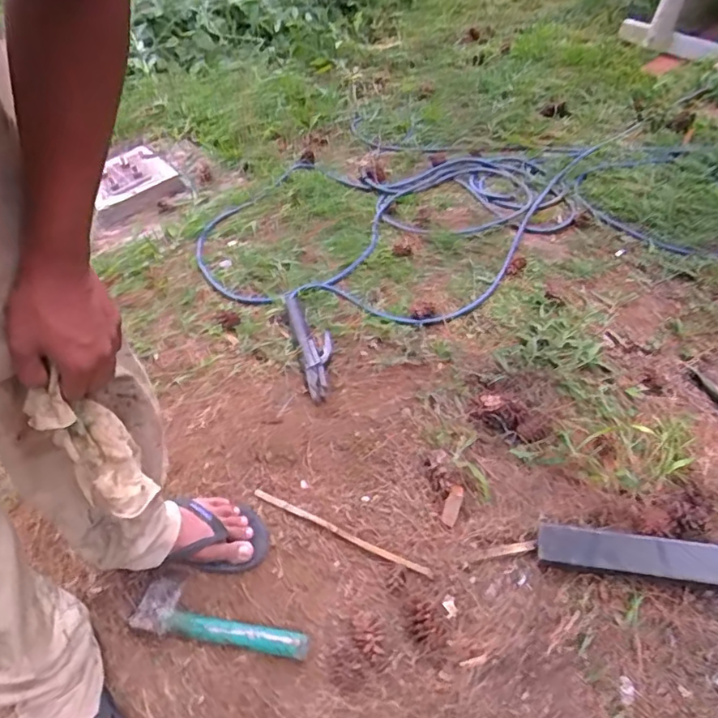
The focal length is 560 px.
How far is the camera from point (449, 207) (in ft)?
4.671

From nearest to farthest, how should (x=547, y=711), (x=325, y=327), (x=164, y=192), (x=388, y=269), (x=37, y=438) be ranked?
(x=37, y=438)
(x=547, y=711)
(x=325, y=327)
(x=388, y=269)
(x=164, y=192)

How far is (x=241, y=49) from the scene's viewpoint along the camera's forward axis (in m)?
2.105

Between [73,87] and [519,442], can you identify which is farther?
[519,442]

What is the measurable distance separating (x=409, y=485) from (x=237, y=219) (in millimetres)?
914

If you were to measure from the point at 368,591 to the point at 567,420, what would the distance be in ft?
1.494

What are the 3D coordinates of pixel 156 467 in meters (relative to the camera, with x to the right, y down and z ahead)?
(-0.262, 0.141, 0.721)

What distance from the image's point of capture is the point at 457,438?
97.7 centimetres

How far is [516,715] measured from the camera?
2.378 feet

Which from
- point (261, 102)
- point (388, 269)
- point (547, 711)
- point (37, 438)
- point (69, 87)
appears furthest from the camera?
point (261, 102)

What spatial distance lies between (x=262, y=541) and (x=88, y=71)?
0.685 m

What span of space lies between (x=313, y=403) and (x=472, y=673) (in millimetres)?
514

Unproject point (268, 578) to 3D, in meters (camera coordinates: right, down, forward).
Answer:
(-0.138, 0.334, 0.848)

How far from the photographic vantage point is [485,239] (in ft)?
4.293

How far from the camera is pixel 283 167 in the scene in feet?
5.285

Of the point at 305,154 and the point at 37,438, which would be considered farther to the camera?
the point at 305,154

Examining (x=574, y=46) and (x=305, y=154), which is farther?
(x=574, y=46)

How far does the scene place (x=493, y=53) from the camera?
6.417ft

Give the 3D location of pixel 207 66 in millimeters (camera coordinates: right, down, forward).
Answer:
(-563, -1091, 2071)

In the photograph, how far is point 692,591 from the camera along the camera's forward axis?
805 millimetres

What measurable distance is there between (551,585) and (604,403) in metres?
0.364

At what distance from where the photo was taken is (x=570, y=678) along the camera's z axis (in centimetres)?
75.0

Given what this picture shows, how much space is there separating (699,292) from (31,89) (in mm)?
1287
